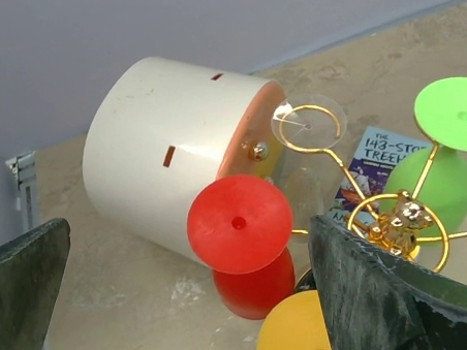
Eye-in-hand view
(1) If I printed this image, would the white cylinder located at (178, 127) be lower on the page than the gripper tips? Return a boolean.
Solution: False
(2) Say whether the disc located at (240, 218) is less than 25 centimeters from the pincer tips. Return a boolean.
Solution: True
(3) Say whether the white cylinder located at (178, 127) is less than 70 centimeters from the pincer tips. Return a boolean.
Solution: True
